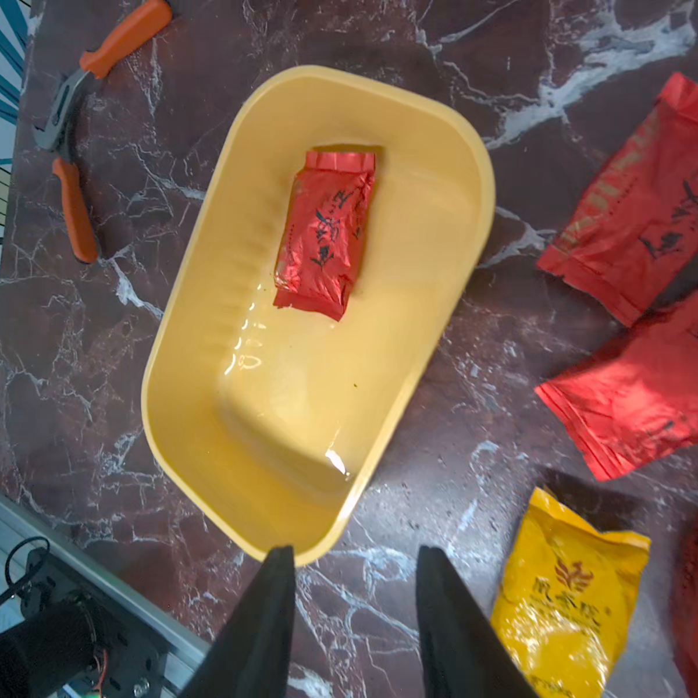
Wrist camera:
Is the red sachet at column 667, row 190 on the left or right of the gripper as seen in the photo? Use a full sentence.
Aligning the TCP with the red sachet at column 667, row 190 requires a shift to the right.
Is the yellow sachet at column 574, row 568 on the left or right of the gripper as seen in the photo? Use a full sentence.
Aligning the TCP with the yellow sachet at column 574, row 568 requires a shift to the right.
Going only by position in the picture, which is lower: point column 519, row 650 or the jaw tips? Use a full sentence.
In the picture, point column 519, row 650 appears lower than the jaw tips.
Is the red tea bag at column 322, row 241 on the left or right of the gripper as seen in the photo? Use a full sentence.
Aligning the TCP with the red tea bag at column 322, row 241 requires a shift to the left.
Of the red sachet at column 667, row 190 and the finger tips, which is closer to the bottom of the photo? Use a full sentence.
The finger tips are closer to the bottom edge than the red sachet at column 667, row 190.
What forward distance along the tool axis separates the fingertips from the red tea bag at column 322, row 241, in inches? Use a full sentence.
Ignoring sideways offset, the red tea bag at column 322, row 241 is ahead of the fingertips along the approach axis by 7.1 in.
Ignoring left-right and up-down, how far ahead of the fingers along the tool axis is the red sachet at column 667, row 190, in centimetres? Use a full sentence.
Only counting the approach direction, the red sachet at column 667, row 190 is forward of the fingertip plane by 12.4 cm.
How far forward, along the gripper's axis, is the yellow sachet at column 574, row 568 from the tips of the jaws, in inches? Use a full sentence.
Along the tool axis, the yellow sachet at column 574, row 568 sits beyond the tool tip by 2.5 in.
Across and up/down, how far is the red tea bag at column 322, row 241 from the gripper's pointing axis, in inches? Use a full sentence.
To line the gripper up with the red tea bag at column 322, row 241 in its own frame, it should move 0.8 in to the left and 1.3 in up.
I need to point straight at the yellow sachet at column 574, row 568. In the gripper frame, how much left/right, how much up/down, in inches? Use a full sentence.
The in-plane displacement from the gripper axis to the yellow sachet at column 574, row 568 amounts to 4.2 in to the right and 3.5 in down.
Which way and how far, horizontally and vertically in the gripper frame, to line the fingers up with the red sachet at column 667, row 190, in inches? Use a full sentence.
The sideways and vertical offset from the gripper's axis to the red sachet at column 667, row 190 is 5.5 in to the right and 2.6 in up.
